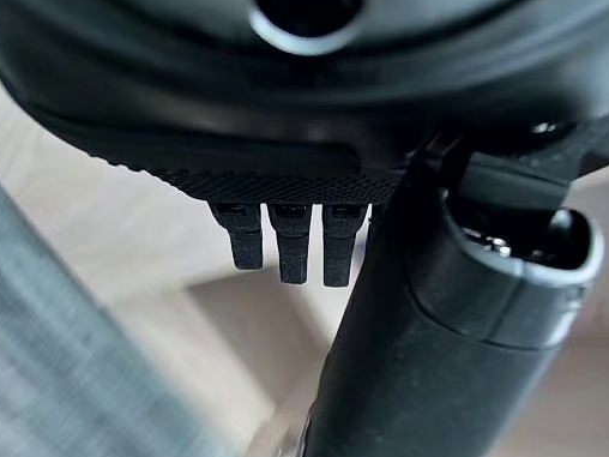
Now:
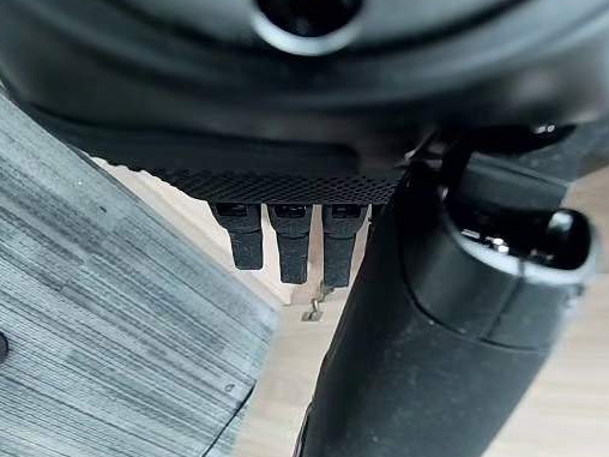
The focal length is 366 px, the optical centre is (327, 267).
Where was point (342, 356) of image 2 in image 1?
on the gripper
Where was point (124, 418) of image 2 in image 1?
out of view
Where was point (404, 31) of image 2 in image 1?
on the gripper
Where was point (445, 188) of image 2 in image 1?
on the gripper
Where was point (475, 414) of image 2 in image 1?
on the gripper
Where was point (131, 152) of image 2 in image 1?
on the gripper
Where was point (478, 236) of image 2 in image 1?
on the gripper
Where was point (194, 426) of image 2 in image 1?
out of view
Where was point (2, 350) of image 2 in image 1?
out of view
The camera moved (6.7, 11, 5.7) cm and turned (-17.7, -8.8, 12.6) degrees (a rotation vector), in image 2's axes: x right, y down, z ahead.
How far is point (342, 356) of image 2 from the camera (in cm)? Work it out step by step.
In image 1: it moves with the camera, so can't triangulate
Depth ≈ 7.0 cm
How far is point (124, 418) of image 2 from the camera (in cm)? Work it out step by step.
In image 1: out of view, so can't triangulate
Depth ≈ 60.0 cm
